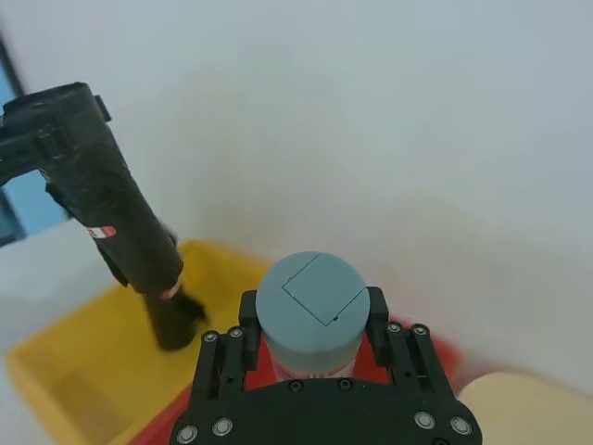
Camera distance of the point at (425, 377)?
12.8 cm
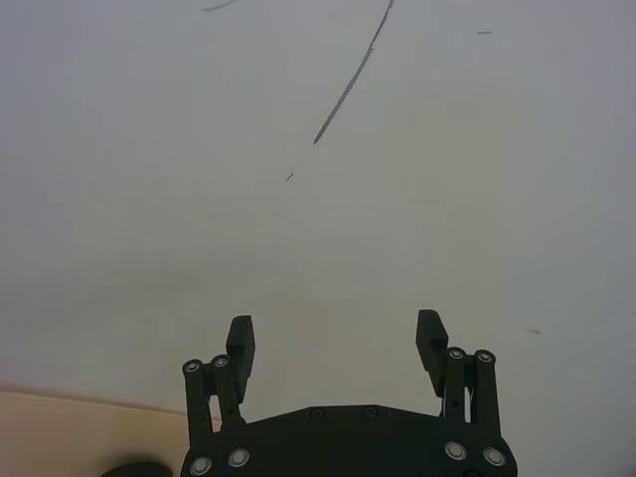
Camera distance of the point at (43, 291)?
25.2 cm
